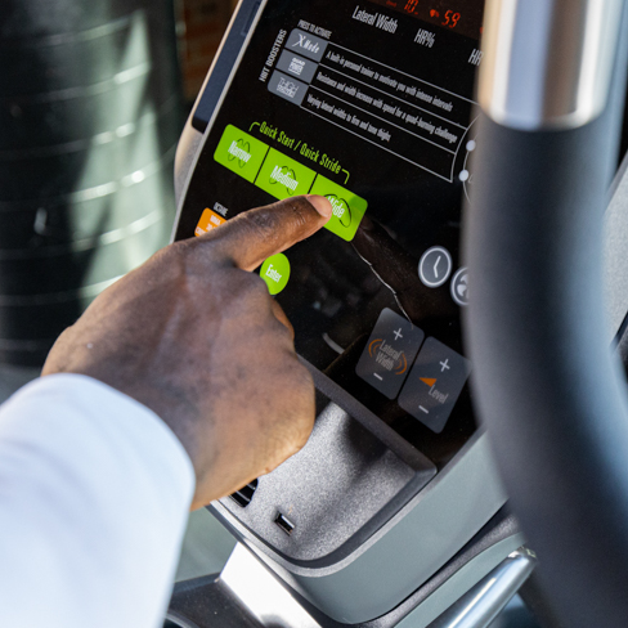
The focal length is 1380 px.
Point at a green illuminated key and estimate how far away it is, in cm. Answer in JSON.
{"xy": [341, 207], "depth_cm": 70.0}
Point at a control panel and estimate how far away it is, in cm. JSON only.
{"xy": [368, 130], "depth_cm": 70.0}
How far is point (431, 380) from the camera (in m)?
0.648
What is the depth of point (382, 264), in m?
0.679
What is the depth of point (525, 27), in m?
0.413
